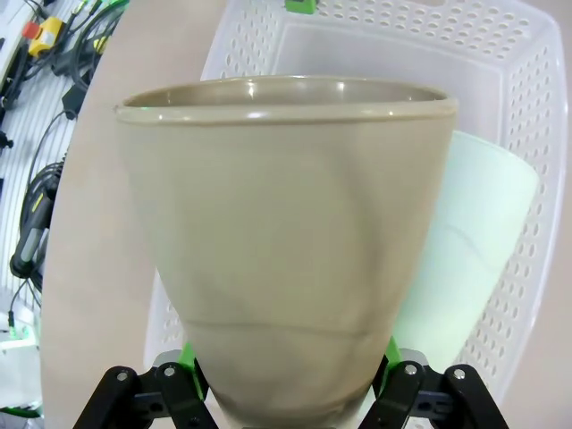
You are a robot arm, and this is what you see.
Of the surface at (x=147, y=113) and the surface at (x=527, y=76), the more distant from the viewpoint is the surface at (x=527, y=76).
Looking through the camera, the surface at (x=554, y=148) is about 0.136 metres away.
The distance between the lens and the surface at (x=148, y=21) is 0.288 metres.
